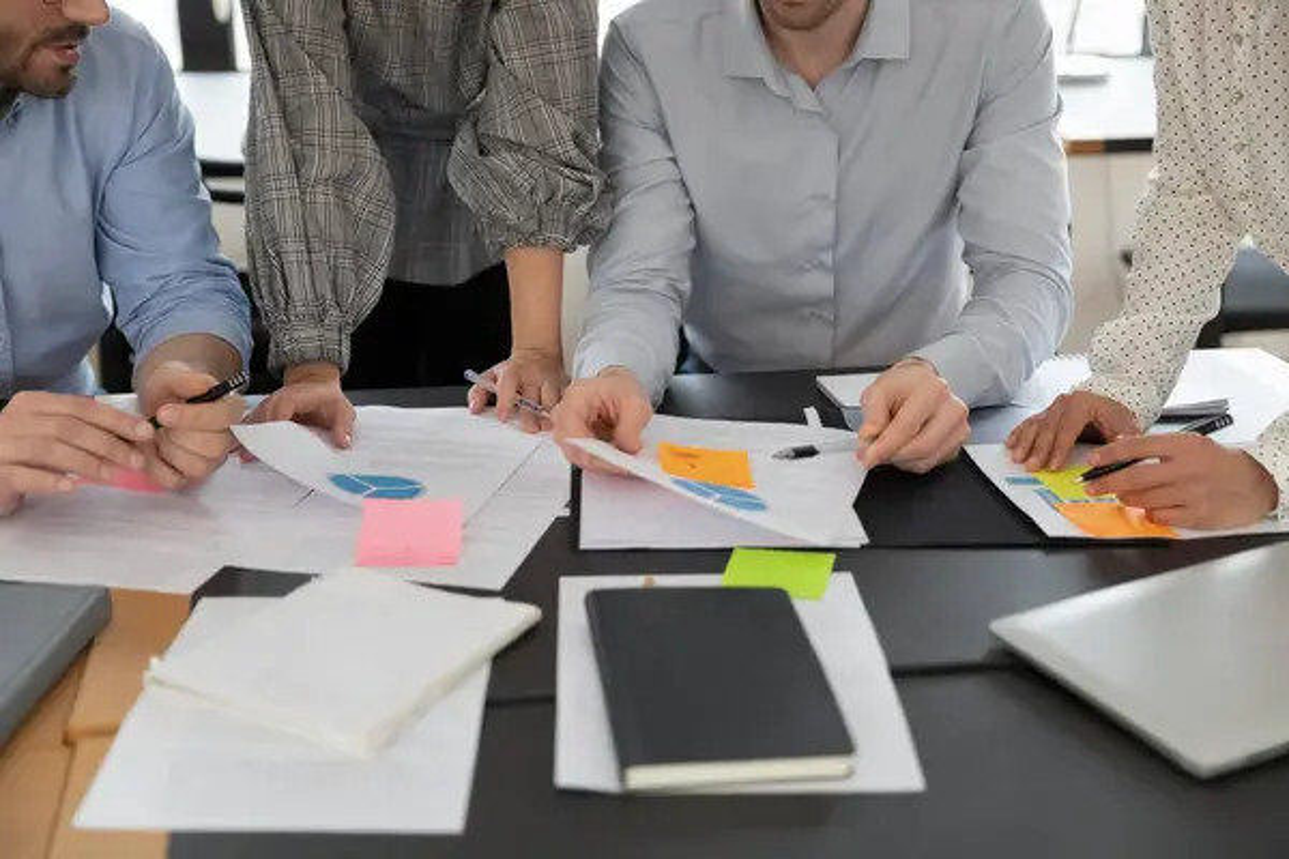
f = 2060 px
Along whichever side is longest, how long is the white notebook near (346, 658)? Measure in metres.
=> Around 0.25 m.
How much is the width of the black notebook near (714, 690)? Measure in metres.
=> Around 0.13 m.
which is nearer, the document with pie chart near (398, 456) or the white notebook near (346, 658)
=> The white notebook.
